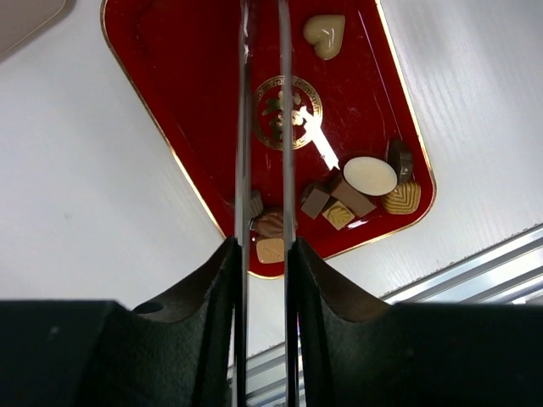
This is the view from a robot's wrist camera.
Hit the red tray at (174, 47) sideways toward the nearest side edge of the frame. Which way is that, left or right?
left

Because of the red tray at (174, 47), which side of the frame is the safe lane, right or left?
right

